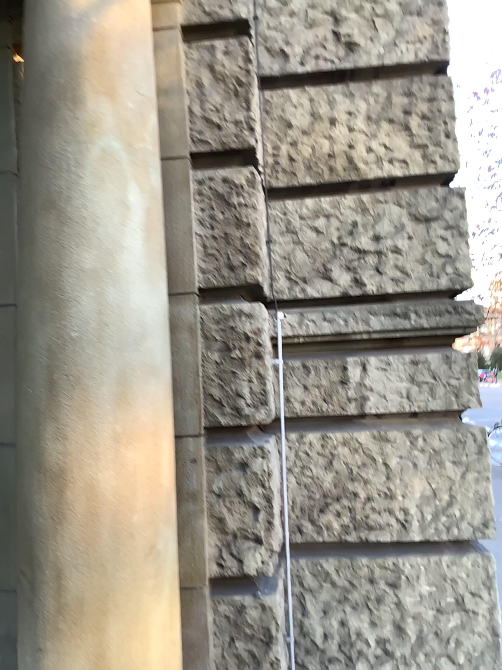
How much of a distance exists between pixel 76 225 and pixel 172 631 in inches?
42.2

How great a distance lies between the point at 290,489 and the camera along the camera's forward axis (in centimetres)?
231

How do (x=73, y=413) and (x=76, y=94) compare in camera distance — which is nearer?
(x=73, y=413)

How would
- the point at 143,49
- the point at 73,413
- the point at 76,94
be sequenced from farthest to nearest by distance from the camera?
the point at 143,49
the point at 76,94
the point at 73,413

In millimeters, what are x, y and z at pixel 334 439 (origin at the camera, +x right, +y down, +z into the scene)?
(353, 466, 2314)

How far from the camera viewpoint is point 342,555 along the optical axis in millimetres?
2289

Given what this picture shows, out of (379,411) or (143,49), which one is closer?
(143,49)

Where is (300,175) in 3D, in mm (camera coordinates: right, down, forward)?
(225, -674, 2457)

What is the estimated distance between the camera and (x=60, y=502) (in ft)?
4.37

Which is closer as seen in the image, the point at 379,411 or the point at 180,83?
the point at 180,83

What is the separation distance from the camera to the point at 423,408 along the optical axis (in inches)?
90.6

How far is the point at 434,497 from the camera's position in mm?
2248

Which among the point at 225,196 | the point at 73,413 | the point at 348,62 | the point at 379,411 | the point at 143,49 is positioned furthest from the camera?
the point at 348,62

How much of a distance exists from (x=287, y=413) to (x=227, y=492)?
526 millimetres

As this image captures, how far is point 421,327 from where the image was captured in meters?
2.29

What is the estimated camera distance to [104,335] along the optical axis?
54.8 inches

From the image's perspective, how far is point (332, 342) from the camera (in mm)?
2434

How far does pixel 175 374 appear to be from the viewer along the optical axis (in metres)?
1.96

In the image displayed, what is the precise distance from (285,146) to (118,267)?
51.8 inches

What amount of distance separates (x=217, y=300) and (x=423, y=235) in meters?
0.98

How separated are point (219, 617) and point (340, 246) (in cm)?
152

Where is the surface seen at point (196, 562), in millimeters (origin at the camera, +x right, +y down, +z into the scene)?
(-186, 809, 1914)

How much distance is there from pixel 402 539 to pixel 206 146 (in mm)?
1734
